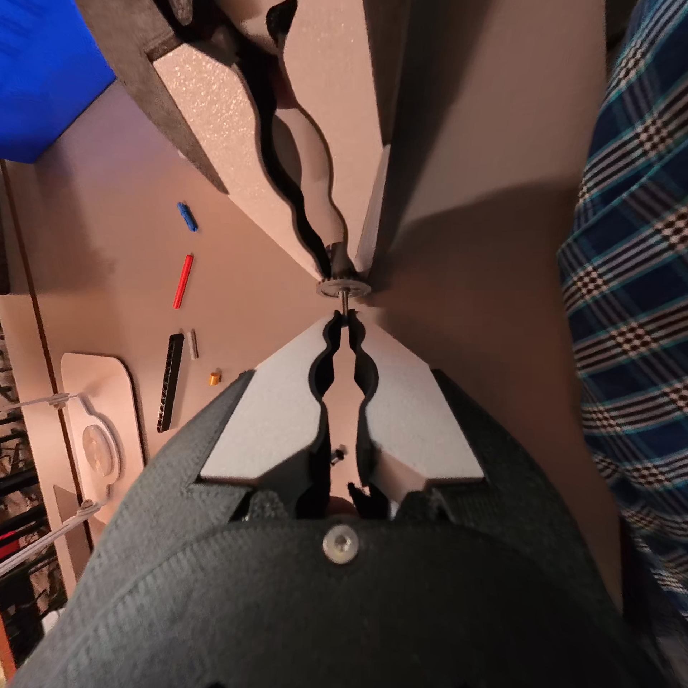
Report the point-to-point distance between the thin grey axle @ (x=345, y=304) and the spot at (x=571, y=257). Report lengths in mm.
87
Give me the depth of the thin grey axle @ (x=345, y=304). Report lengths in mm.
141
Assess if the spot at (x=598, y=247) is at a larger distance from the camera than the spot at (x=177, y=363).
no
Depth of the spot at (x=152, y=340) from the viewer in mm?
267
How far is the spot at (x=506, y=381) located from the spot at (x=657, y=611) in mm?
166
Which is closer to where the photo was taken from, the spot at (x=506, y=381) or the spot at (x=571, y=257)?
spot at (x=571, y=257)
